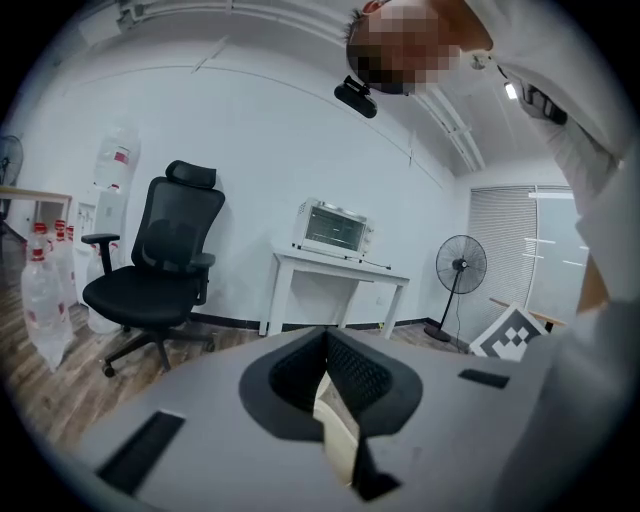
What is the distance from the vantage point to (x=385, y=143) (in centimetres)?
132.8

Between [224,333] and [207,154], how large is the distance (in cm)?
130.6

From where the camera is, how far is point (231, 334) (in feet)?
3.104

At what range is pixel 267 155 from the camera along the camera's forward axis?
95.6cm

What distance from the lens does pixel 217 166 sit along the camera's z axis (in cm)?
84.2

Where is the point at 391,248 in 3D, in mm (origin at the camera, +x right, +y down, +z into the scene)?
(762, -50, 1527)

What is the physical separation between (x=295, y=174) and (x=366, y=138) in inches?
33.50

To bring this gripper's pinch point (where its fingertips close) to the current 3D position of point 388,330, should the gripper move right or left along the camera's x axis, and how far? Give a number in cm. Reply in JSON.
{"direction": "right", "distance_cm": 44.5}

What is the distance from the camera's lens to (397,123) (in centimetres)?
136.6

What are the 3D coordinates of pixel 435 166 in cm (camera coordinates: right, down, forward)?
(169.2, -128.1, 171.0)

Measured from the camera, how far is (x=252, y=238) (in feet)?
3.341

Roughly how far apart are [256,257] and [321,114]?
1.335 meters

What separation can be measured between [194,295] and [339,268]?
70.5 cm

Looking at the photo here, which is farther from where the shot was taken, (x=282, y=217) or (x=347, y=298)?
(x=347, y=298)

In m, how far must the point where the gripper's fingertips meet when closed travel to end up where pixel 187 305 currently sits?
0.666

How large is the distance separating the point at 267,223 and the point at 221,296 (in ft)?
2.131

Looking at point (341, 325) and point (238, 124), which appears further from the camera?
point (341, 325)

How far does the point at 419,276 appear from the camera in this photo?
5.907 feet

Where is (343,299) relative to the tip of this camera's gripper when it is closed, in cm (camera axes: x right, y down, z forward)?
(20.7, 38.5, 126.1)

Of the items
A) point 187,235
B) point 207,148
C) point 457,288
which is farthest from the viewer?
point 457,288

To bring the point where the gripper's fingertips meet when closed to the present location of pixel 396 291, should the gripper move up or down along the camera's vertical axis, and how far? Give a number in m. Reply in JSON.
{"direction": "down", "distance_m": 0.197}

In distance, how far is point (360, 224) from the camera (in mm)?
809

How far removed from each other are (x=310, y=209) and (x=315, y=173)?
58.5 centimetres

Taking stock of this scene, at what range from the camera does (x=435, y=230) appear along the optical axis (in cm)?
182.4

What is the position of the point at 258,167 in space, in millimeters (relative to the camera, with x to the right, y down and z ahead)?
(-447, -618, 951)

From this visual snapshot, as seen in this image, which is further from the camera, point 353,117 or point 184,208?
point 353,117

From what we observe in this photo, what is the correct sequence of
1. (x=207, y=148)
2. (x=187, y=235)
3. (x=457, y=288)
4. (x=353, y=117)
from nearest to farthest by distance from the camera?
(x=187, y=235)
(x=207, y=148)
(x=353, y=117)
(x=457, y=288)
